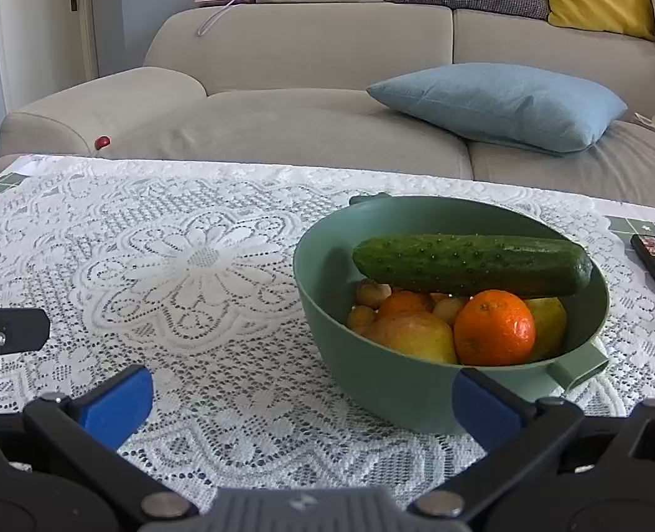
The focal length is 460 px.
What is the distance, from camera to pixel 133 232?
0.494 meters

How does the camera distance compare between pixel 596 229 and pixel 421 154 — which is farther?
pixel 421 154

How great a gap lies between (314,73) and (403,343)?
1.206 meters

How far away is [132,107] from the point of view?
102.9cm

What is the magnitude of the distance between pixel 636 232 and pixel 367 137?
47.2 centimetres

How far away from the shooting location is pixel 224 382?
30.0cm

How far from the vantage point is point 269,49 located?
1298mm

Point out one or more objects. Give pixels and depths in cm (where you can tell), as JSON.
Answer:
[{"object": "green bowl", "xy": [391, 393], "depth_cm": 22.5}, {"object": "cucumber", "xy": [471, 264], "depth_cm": 26.5}, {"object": "apple", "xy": [413, 338], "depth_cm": 25.0}, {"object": "lace tablecloth", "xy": [199, 250]}]

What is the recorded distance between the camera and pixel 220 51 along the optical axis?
1.324 metres

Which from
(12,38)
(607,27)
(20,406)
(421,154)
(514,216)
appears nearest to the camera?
(20,406)

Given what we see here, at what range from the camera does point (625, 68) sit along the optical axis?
1.095 m

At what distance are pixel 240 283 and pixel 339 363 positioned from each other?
185 millimetres

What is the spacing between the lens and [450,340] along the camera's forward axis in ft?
0.821

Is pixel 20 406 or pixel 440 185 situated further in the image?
pixel 440 185

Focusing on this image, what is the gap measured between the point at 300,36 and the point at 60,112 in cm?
73.7

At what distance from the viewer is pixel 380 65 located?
125.0cm

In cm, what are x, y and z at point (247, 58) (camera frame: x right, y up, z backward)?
(-23.9, 63.5, -131.6)

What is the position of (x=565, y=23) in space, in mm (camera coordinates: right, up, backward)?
(718, 715, -1124)
